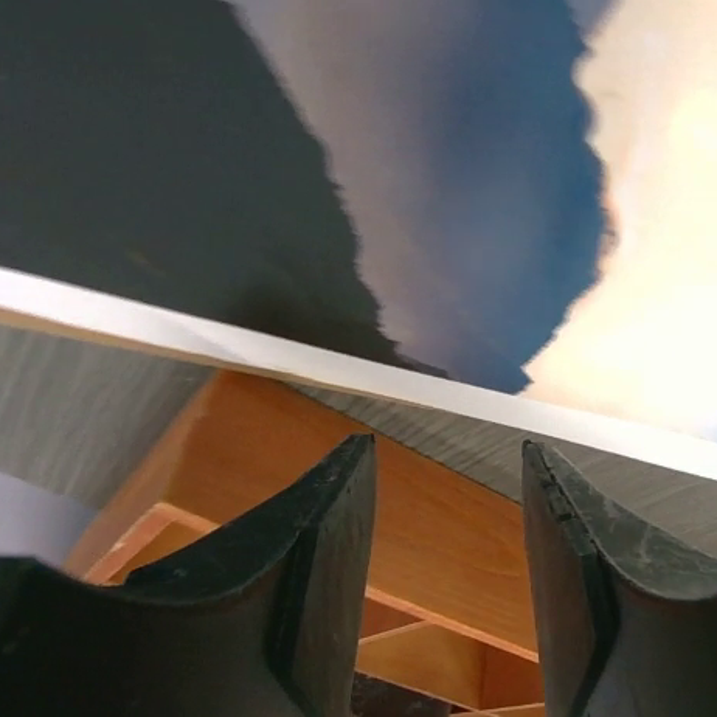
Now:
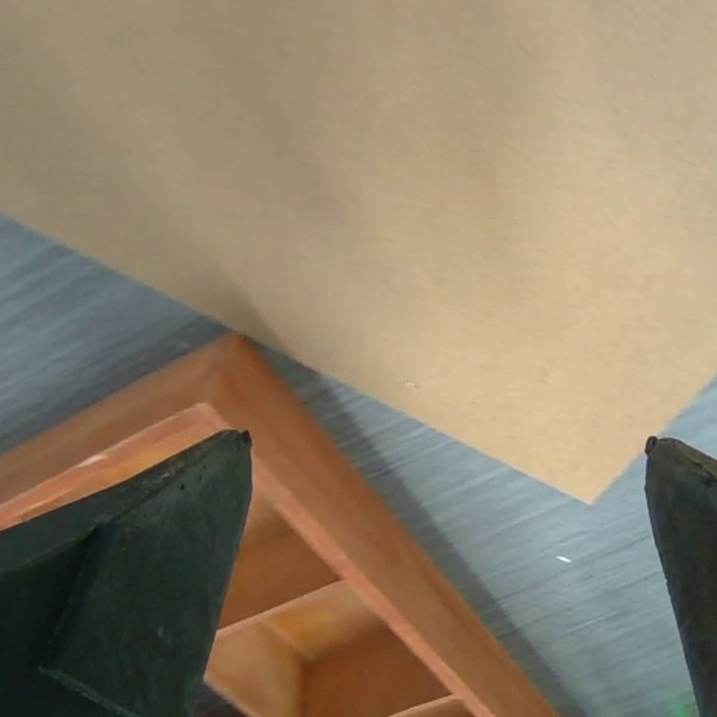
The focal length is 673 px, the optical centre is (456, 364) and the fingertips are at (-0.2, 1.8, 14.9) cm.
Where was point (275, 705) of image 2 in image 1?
[454, 677]
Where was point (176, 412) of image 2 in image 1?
[149, 508]
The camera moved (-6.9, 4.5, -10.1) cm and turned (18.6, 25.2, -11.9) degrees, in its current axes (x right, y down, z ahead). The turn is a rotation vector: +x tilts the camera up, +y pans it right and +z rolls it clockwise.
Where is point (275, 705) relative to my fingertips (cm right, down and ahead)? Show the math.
Match in image 1: (454, 677)
Lens distortion: small
Without the rotation = (454, 677) rotated by (-18.6, -25.2, 11.9) degrees = (-41, 1039)
Disparity in y = 1039 - 705 = 334 px
Pixels from centre = 1039 - 364 = 675 px
Depth = (focal length * move down - pixels from centre * move ahead) / disparity = (673 * 4.5 - 675 * (-10.1)) / 334 = (3028.5 - (-6817.5)) / 334 = 9846 / 334 = 29.5 cm
Right of the camera: about -8.0 cm
Down from the camera: about 15.1 cm
From the fingertips = (right, down, depth) - fingertips = (-8.0, 15.1, 29.5) - (-0.2, 1.8, 14.9) = (-7.8, 13.3, 14.6) cm
Between the fingers? no
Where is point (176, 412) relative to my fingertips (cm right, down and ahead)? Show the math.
Match in image 1: (149, 508)
Lens distortion: small
Without the rotation = (149, 508) rotated by (-18.6, -25.2, 11.9) degrees = (-521, 741)
Disparity in x = -521 - 176 = -697 px
Pixels from centre = -521 - 456 = -977 px
Depth = (focal length * move right - pixels from centre * move ahead) / disparity = (673 * (-6.9) - (-977) * (-10.1)) / (-697) = (-4643.7 - 9867.7) / (-697) = -14511.4 / (-697) = 20.8 cm
Right of the camera = (x - centre x) * depth / focal length = (176 - 456) * 20.8 / 673 = -8.7 cm
Down from the camera = (y - centre y) * depth / focal length = (412 - 364) * 20.8 / 673 = 1.5 cm
From the fingertips = (right, down, depth) - fingertips = (-8.7, 1.5, 20.8) - (-0.2, 1.8, 14.9) = (-8.5, -0.3, 5.9) cm
Between the fingers? no
